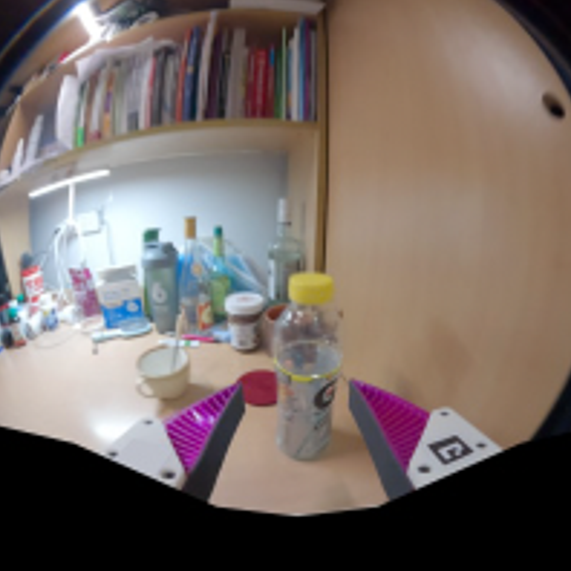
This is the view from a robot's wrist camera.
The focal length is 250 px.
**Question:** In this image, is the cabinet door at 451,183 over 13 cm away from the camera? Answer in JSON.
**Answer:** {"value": true}

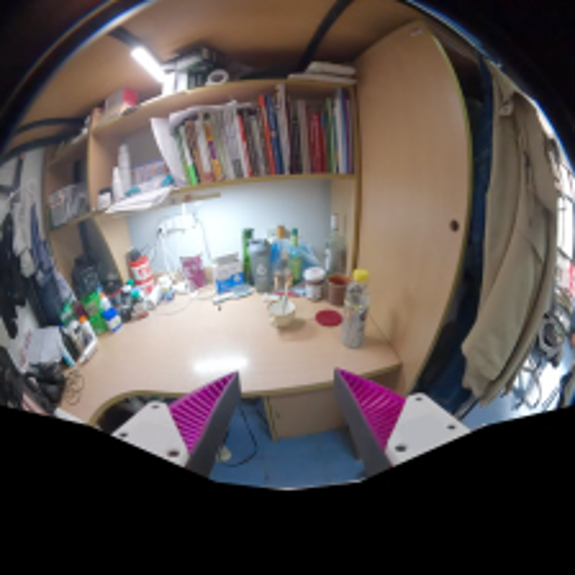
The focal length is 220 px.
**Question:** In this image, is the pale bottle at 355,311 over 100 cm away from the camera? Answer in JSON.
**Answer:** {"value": false}

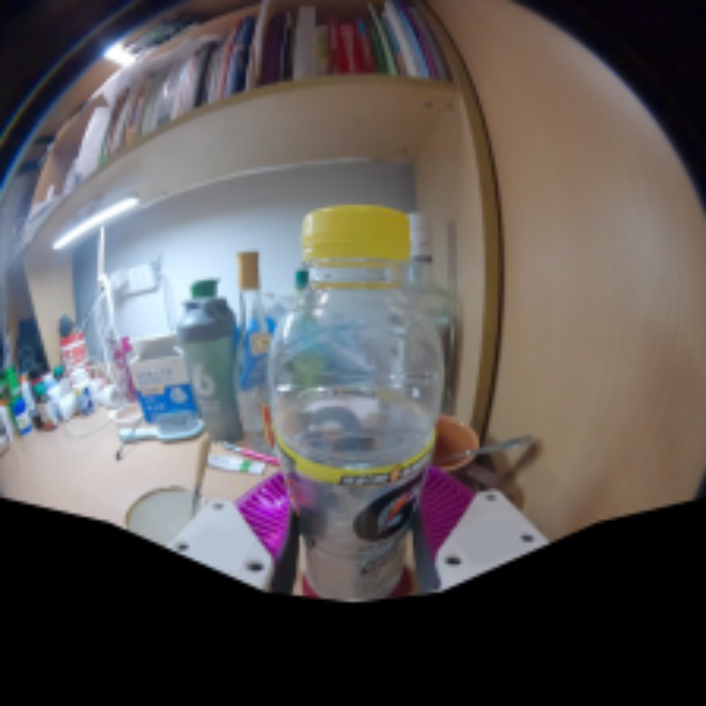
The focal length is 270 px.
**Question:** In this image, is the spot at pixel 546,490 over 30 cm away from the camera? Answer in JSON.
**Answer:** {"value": false}

